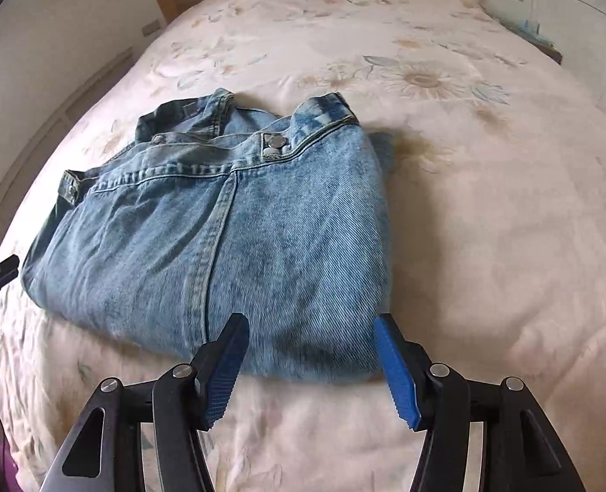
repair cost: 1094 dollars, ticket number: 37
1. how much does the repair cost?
the repair costs 1094 dollars.
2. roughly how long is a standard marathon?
about 42 km
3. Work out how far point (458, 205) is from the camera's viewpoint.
18.4 cm
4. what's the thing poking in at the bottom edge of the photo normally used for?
it's normally used for gripping and picking things up.
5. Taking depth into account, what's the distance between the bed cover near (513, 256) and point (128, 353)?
31.9 cm
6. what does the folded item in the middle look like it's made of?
it looks like it's made of blue denim.
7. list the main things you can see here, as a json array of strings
["folded denim garment", "floral bed cover", "gripper fingers"]
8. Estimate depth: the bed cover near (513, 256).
15.3 cm
